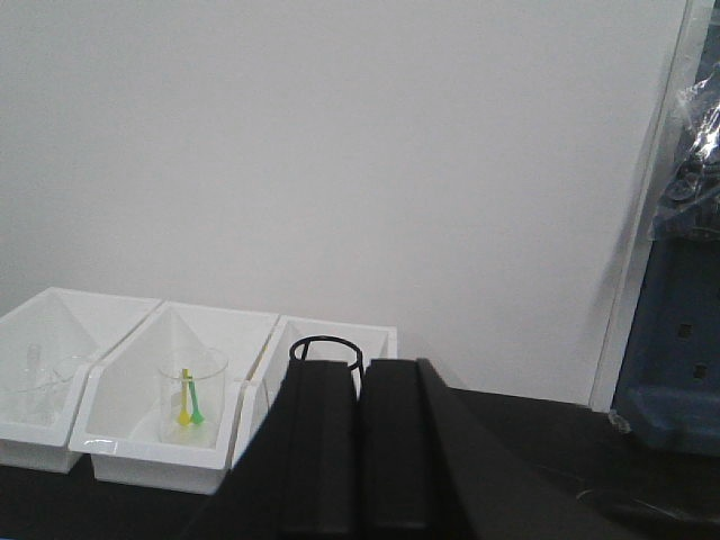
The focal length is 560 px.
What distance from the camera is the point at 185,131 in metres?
0.73

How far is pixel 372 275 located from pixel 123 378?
0.34 meters

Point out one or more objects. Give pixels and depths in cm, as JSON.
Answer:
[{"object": "wall", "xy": [338, 146], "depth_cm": 71.9}]

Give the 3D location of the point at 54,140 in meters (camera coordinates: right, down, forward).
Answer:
(-0.403, -0.152, 0.744)

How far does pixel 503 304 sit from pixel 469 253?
3.44 inches

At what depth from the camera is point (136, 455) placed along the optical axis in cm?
53.2

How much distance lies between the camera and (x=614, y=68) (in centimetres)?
66.8

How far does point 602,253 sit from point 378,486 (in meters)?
0.73

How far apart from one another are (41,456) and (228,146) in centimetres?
40.9

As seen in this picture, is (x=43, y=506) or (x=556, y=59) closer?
(x=43, y=506)

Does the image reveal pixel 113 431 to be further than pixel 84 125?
No

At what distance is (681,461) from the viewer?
68.9 cm

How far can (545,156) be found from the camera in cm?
70.5

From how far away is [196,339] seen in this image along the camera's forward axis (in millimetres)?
737

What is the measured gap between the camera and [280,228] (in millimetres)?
758

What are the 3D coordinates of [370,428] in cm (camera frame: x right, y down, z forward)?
(0.2, 2.9, 9.3)

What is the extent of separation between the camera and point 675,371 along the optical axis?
2.449ft
